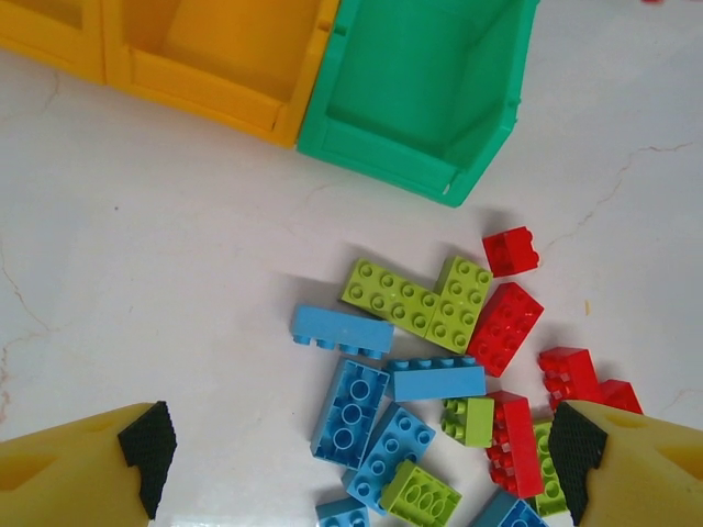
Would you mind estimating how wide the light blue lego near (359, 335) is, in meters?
0.021 meters
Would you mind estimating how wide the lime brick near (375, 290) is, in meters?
0.031 meters
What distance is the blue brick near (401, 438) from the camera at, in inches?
11.2 inches
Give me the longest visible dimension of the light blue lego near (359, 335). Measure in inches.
2.5 inches
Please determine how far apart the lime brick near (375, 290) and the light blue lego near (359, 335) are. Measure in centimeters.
3.5 centimeters
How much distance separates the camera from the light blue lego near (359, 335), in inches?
10.9 inches
